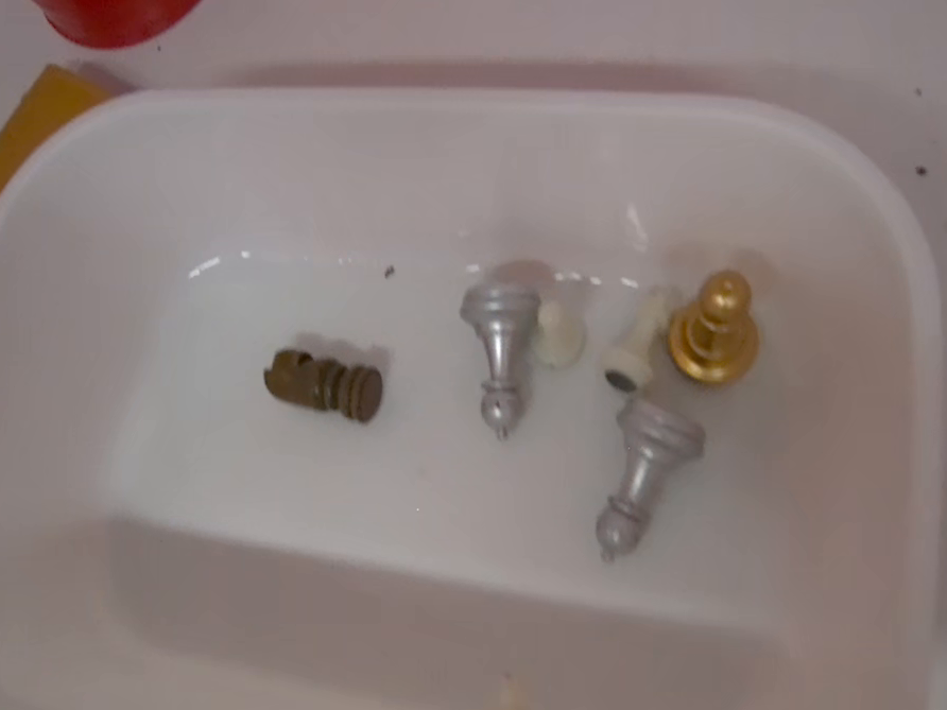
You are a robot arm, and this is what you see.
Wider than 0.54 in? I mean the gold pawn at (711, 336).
Yes
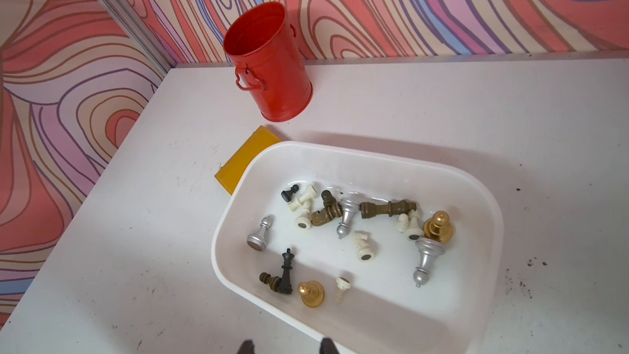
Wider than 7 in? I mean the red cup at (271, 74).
No
